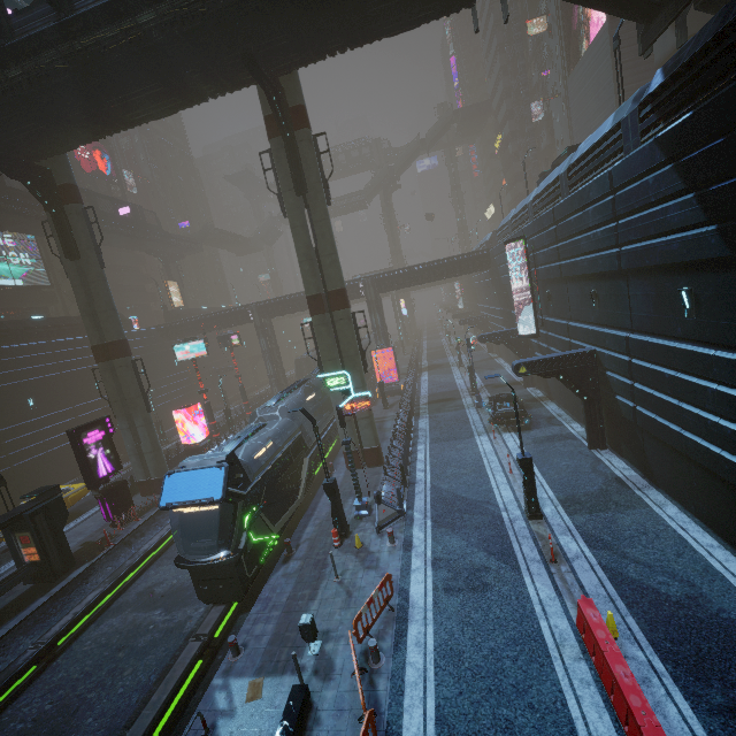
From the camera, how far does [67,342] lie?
33.3 meters

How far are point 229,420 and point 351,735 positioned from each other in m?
29.5

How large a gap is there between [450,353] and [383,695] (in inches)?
1840

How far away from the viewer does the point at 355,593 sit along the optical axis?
12.0m

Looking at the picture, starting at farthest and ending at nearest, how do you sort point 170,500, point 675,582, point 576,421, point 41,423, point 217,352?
1. point 217,352
2. point 41,423
3. point 576,421
4. point 170,500
5. point 675,582

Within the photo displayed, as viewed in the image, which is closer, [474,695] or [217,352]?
[474,695]

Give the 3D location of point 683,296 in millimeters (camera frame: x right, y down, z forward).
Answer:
(9014, -2052, 10508)

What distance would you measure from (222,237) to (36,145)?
1956 inches

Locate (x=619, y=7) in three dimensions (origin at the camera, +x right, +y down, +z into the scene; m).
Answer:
(9.78, -14.03, 14.32)

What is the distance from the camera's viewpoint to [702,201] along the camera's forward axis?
9.14 metres

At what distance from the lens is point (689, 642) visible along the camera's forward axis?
845 cm

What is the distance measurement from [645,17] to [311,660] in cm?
2529

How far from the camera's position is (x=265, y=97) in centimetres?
1817

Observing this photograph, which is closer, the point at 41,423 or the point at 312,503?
the point at 312,503

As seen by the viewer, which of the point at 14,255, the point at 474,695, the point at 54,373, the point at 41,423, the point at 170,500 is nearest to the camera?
the point at 474,695

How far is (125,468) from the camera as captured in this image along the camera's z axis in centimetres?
3133

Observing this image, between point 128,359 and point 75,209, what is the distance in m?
8.83

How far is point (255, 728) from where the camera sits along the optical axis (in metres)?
8.62

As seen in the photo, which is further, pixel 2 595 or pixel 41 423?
pixel 41 423

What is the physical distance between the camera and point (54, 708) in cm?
1151

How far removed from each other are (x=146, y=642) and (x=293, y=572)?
5783mm

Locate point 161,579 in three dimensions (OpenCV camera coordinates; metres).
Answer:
(-9.48, 9.69, 16.91)

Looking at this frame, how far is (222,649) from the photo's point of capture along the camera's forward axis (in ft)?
40.2
